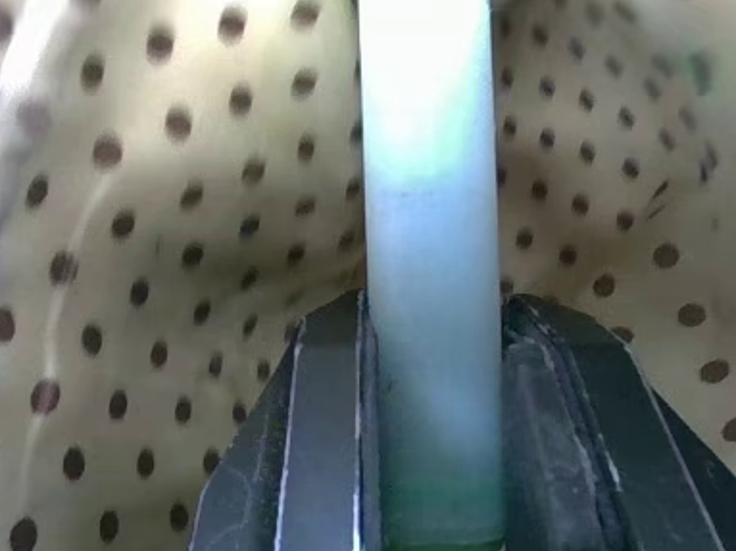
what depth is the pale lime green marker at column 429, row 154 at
Approximately 80 mm.
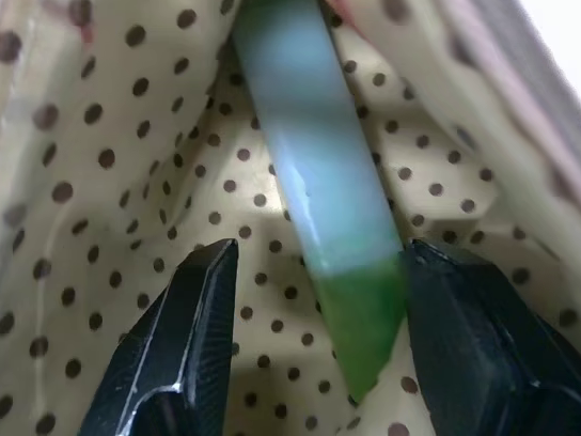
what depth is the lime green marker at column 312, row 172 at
Approximately 105 mm.
